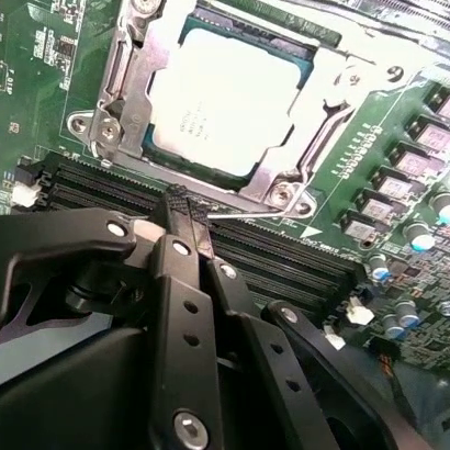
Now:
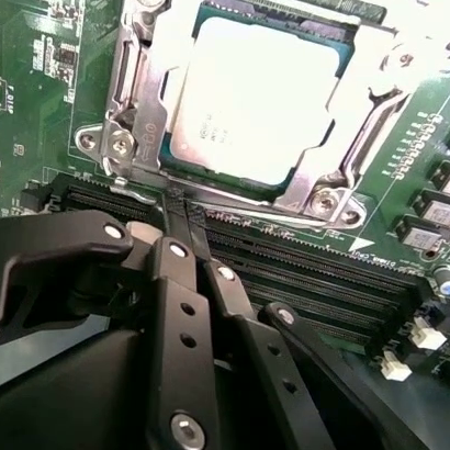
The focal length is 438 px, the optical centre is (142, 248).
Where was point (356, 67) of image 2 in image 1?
[314, 82]
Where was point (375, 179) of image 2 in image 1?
[325, 177]
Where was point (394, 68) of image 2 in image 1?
[345, 85]
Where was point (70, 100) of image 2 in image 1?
[65, 87]
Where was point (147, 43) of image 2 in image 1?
[139, 44]
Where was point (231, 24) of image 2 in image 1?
[212, 36]
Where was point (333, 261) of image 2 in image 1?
[286, 246]
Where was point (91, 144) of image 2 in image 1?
[82, 128]
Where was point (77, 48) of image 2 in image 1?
[75, 42]
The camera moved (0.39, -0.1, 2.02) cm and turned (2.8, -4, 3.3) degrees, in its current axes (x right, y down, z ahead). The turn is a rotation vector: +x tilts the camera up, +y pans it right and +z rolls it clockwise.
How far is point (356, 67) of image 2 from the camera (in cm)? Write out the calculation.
In image 1: (314, 82)
Lens distortion: small
Corrected for the turn = (314, 82) rotated by (-2.8, 4, -3.3) degrees = (337, 91)
Disparity in y = 91 - 67 = 24 px
Pixels from centre = 91 - 248 = -157 px
Depth = (focal length * move down - pixels from centre * move ahead) / disparity = (438 * (-0.1) - (-157) * 2.02) / 24 = (-43.8 - (-317.14)) / 24 = 273.34 / 24 = 11.4 cm
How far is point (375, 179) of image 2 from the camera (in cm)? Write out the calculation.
In image 1: (325, 177)
Lens distortion: small
Corrected for the turn = (325, 177) rotated by (-2.8, 4, -3.3) degrees = (357, 185)
Disparity in x = 357 - 375 = -18 px
Pixels from centre = 357 - 142 = 215 px
Depth = (focal length * move right - pixels from centre * move ahead) / disparity = (438 * 0.39 - 215 * 2.02) / (-18) = (170.82 - 434.3) / (-18) = -263.48 / (-18) = 14.6 cm
